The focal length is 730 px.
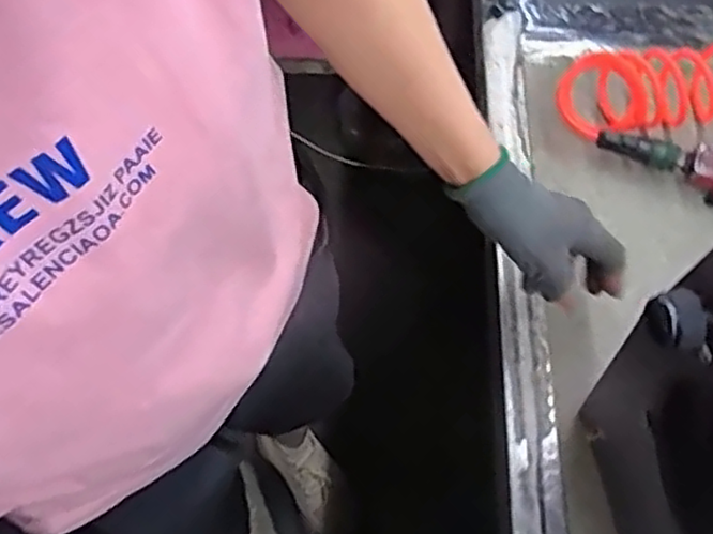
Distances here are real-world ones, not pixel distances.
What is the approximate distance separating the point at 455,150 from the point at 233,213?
213mm

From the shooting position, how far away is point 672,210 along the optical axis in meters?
0.659

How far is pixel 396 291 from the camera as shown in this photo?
1.381 metres

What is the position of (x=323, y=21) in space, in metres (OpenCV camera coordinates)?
(-0.019, -0.155, 0.448)

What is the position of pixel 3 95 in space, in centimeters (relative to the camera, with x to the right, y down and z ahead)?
(-9.8, -4.9, 20.9)

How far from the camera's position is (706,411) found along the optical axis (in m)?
0.365

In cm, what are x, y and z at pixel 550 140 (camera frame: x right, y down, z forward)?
(19.0, -12.4, 68.8)

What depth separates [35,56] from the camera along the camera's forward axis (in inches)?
8.25

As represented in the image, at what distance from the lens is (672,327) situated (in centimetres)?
33.0

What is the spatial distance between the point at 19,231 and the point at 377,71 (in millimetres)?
277

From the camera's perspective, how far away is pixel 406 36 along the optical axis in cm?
44.3

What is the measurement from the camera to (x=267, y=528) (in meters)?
1.221

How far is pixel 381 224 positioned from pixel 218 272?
1066 millimetres

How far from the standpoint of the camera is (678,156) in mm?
648

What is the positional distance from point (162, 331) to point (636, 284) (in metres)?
0.440

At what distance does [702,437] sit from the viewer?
377 mm
